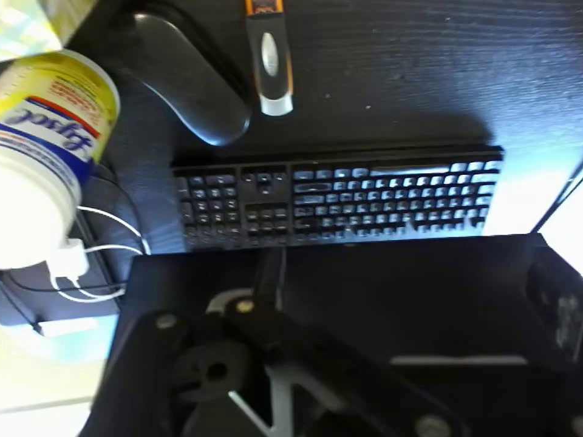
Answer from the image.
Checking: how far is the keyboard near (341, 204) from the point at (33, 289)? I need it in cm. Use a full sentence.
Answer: The straight-line distance between the keyboard near (341, 204) and the point at (33, 289) is 46.2 cm.
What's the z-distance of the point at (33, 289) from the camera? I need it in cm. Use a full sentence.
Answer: The distance from the camera to the point at (33, 289) is 67.4 cm.
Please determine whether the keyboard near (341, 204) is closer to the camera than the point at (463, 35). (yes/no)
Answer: no
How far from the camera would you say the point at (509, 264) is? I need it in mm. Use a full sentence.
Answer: In this image, the depth of the point at (509, 264) is roughly 539 mm.
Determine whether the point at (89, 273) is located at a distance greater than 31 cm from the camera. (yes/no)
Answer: yes
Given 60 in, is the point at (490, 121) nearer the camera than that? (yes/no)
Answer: yes
